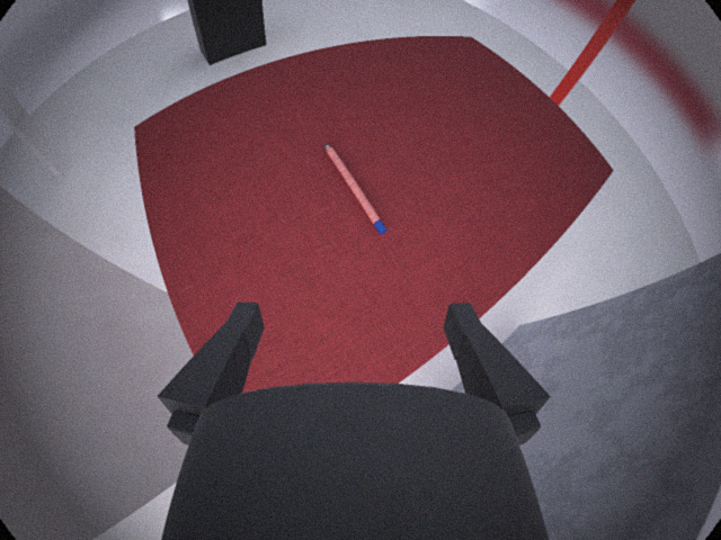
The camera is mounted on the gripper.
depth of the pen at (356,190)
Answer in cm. 28.2cm
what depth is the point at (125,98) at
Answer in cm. 127.5cm
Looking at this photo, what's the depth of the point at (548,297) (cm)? 110.1cm
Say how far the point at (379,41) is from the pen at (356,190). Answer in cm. 42.5cm
